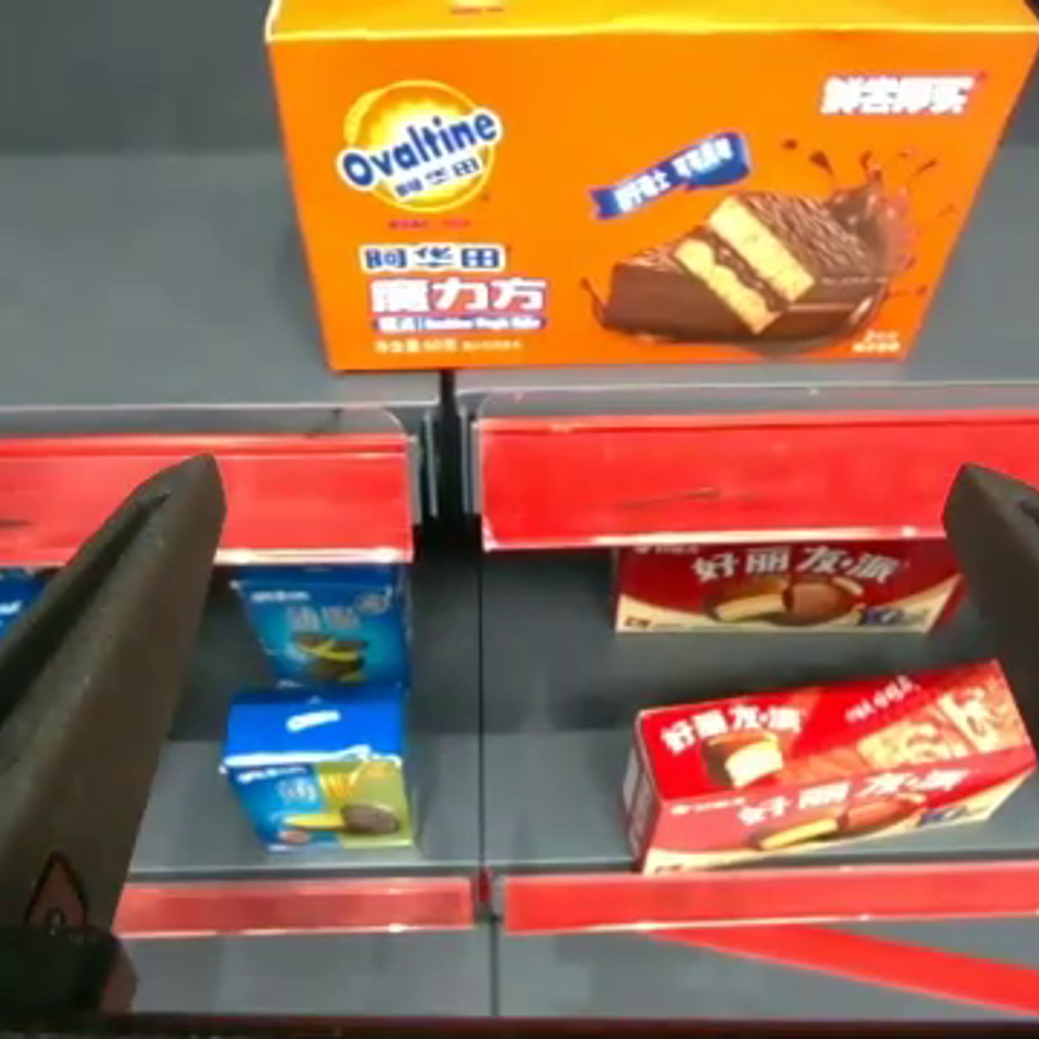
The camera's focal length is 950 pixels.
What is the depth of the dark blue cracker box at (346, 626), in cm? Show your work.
Real span ~ 10.1 cm
Opposite edges: (252, 626), (408, 626)
Span in pixels = 408 - 252 = 156 px
Distance = focal length * real span / span in pixels = 950 * 10.1 / 156 = 61.5 cm
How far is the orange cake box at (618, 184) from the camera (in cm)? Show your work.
Real span ~ 17.9 cm
Opposite edges: (292, 184), (976, 184)
Span in pixels = 976 - 292 = 684 px
Distance = focal length * real span / span in pixels = 950 * 17.9 / 684 = 24.9 cm
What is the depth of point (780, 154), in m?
0.24
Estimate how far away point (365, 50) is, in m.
0.22
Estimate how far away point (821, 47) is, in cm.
22.0
